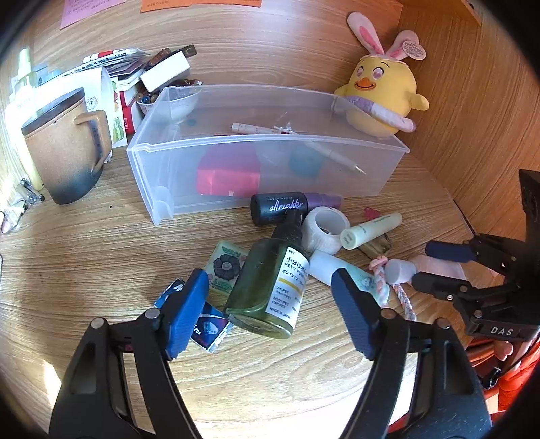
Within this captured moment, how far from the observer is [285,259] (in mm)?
114

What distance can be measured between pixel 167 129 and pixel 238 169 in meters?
0.142

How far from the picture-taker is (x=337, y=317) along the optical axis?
0.133 meters

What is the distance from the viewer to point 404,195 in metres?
0.250

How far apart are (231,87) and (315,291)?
252 mm

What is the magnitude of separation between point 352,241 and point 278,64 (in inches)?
14.38

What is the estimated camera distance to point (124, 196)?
18.0 cm

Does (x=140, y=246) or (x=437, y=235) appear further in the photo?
(x=437, y=235)

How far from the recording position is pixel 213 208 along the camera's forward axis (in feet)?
0.588

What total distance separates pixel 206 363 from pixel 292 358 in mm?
55

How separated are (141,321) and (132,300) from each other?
7.7cm

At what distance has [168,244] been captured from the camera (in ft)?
0.507

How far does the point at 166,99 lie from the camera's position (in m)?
0.200

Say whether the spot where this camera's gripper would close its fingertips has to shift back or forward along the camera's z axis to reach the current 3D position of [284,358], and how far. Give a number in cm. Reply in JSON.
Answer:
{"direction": "back", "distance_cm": 1.9}

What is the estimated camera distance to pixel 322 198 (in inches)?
7.24

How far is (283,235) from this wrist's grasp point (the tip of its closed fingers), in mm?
27

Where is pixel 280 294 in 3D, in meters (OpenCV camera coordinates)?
(0.006, 0.039, 0.102)

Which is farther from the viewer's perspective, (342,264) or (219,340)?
(342,264)

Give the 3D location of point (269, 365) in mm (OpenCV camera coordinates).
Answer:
(0, 93, 107)

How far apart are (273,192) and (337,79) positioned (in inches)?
14.57

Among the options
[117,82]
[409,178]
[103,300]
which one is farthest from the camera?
[409,178]

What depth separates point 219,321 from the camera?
0.381ft

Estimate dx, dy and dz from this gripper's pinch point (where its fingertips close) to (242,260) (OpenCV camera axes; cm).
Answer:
(-1.9, -0.6, 1.1)

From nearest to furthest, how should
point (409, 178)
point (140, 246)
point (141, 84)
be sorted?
1. point (140, 246)
2. point (141, 84)
3. point (409, 178)

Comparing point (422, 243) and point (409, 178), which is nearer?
point (422, 243)

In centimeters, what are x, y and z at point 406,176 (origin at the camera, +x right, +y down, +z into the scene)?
(22.7, -7.0, 28.7)

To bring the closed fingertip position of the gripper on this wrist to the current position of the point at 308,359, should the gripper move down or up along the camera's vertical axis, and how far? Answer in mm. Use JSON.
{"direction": "down", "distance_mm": 58}
